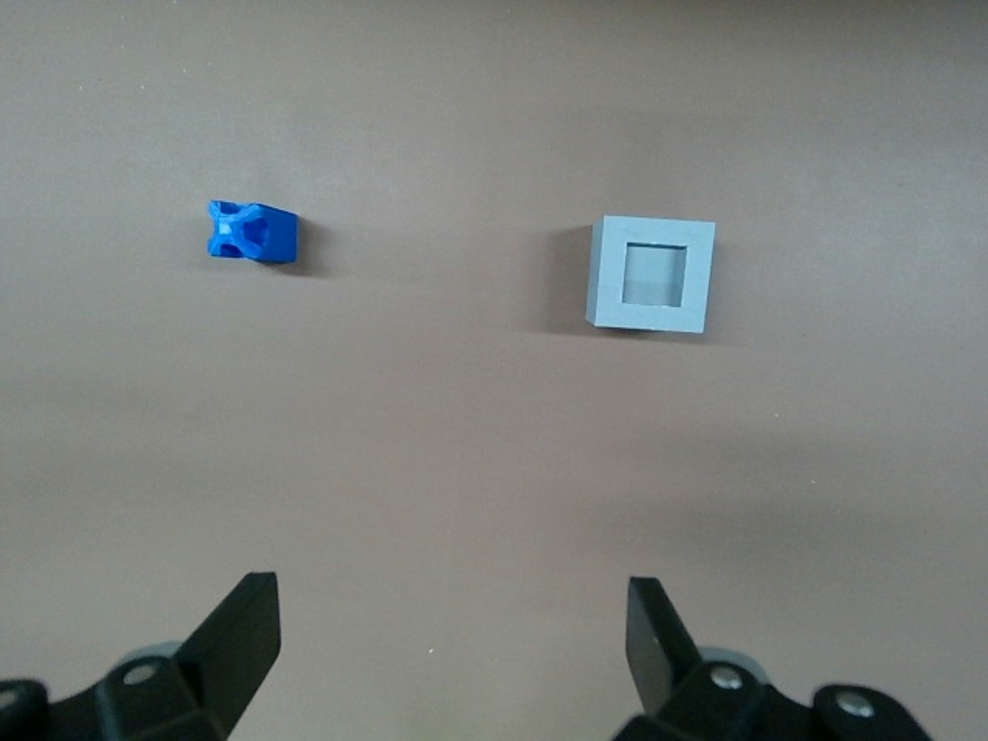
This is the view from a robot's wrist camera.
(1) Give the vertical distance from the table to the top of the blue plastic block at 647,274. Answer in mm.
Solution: ~80 millimeters
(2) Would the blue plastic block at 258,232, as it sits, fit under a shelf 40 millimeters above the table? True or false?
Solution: false
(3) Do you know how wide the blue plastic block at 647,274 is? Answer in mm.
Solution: ~95 millimeters
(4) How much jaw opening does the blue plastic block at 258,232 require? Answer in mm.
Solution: ~45 millimeters
